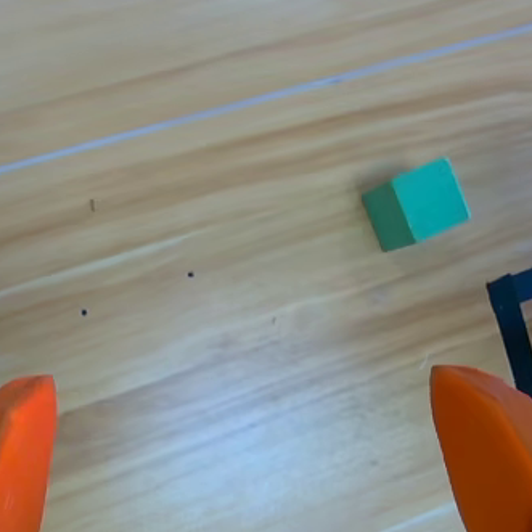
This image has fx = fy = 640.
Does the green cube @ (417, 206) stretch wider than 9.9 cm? no
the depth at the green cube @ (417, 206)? 36.4 cm
